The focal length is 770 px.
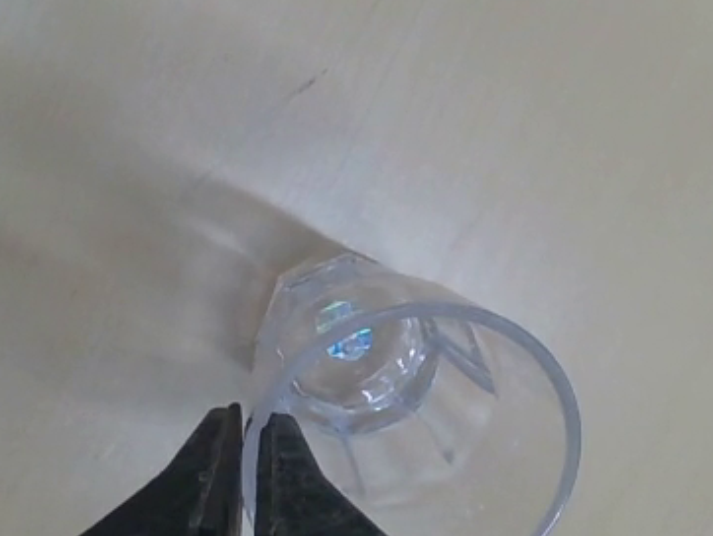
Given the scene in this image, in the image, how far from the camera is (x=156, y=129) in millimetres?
180

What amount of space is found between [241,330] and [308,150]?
0.049 meters

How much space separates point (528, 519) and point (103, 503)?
0.443 feet

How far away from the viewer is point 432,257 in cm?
21.7

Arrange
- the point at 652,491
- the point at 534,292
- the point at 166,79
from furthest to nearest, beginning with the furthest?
1. the point at 652,491
2. the point at 534,292
3. the point at 166,79

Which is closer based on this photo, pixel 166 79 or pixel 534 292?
pixel 166 79

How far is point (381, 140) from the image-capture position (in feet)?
0.668

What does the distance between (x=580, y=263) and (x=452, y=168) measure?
0.054m

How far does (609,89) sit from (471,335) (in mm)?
79

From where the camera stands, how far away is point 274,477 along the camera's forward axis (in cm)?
10.4

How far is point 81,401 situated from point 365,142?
0.097 meters

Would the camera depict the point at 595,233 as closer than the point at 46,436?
No

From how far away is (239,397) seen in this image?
0.665ft

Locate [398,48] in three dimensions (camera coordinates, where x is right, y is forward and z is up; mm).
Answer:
(10, 200, 54)

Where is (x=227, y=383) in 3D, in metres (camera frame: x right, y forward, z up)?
(-0.034, 0.201, -0.031)

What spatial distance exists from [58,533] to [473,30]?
6.68 inches

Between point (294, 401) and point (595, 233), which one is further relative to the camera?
point (595, 233)

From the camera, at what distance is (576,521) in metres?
0.264

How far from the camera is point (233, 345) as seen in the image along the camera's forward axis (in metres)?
0.199

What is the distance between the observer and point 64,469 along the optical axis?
188 mm

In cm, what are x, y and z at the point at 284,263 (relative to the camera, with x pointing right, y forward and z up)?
(-1.9, 20.0, 0.1)

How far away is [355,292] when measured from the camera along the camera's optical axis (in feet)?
0.664

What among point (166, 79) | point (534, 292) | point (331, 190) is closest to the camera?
point (166, 79)
